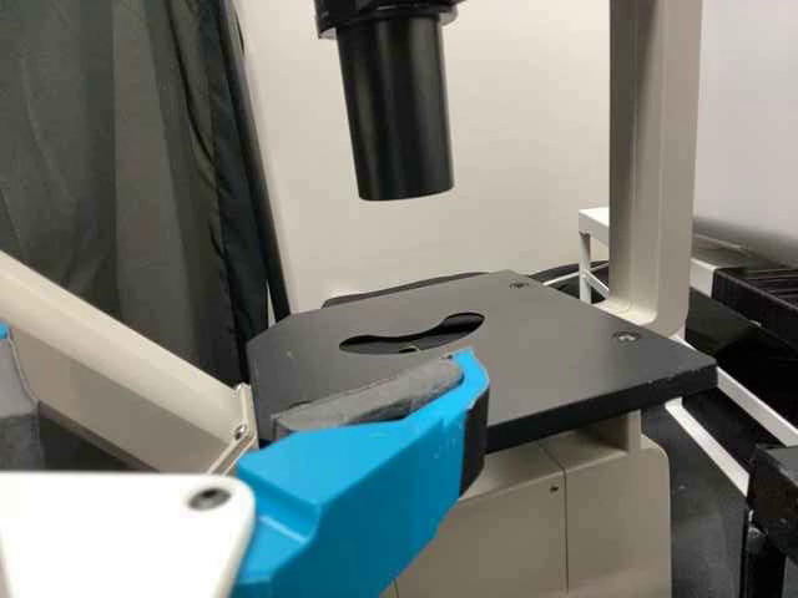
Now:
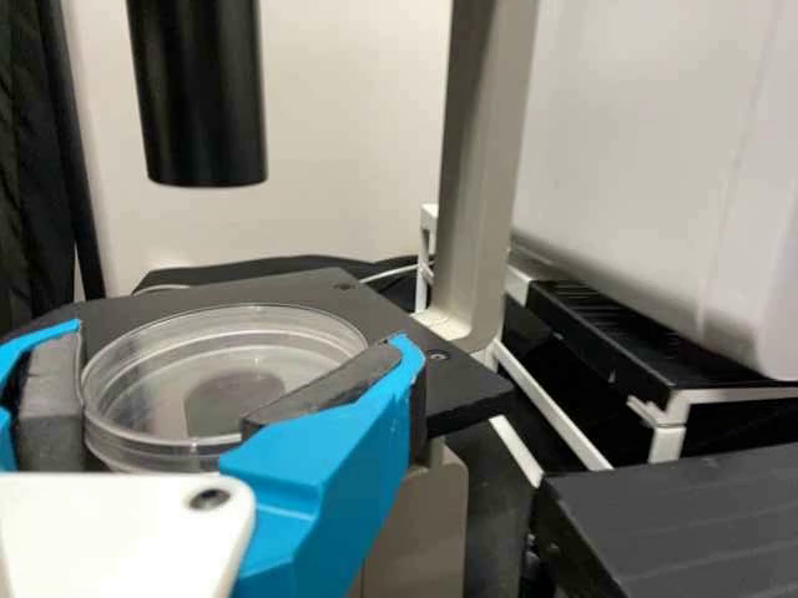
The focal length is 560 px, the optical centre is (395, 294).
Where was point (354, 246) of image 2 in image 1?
[513, 263]
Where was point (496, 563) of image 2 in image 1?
[706, 565]
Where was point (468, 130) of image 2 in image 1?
[637, 117]
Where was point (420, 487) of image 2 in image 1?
[619, 472]
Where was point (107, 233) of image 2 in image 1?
[292, 272]
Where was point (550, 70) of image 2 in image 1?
[716, 50]
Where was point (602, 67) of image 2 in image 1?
[775, 38]
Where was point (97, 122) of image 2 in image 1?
[280, 177]
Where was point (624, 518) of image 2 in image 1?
out of view
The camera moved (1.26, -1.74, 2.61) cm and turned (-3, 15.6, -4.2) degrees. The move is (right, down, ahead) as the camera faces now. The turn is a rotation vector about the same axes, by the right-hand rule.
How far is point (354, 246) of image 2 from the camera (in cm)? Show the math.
In image 1: (513, 263)
Lens distortion: small
Corrected for the turn = (513, 263) rotated by (3, -15.6, 4.2) degrees = (362, 237)
Disparity in y = 237 - 246 = -9 px, too small to triangulate
Depth ≈ 102.6 cm
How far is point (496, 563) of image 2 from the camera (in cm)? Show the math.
In image 1: (706, 565)
Lens distortion: small
Corrected for the turn = (706, 565) rotated by (3, -15.6, 4.2) degrees = (508, 520)
Disparity in y = 520 - 563 = -43 px
Pixels from centre = 520 - 294 = 226 px
Depth = (focal length * move down - pixels from centre * move ahead) / disparity = (560 * (-1.74) - 226 * 2.61) / (-43) = (-974.4 - 589.86) / (-43) = -1564.26 / (-43) = 36.4 cm
